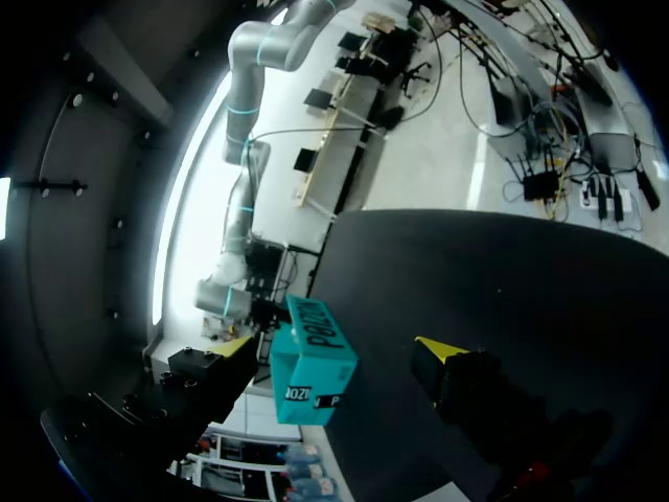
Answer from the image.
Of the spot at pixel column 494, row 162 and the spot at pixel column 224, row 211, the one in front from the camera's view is the spot at pixel column 494, row 162.
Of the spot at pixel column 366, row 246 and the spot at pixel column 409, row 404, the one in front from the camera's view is the spot at pixel column 409, row 404.
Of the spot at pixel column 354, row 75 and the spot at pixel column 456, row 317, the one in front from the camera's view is the spot at pixel column 456, row 317.
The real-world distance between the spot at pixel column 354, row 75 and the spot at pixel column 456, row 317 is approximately 358 cm.
